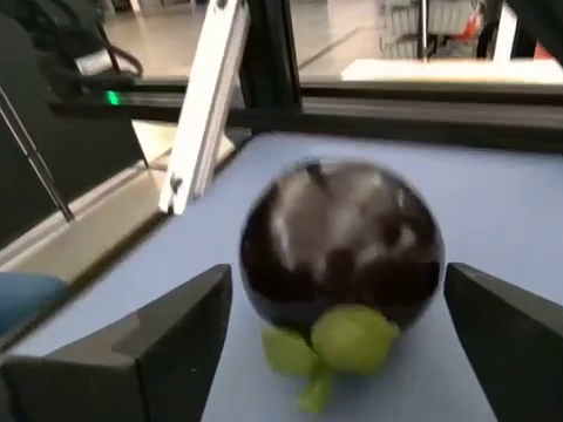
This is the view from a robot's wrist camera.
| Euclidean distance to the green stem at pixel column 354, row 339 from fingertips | 0.9in |
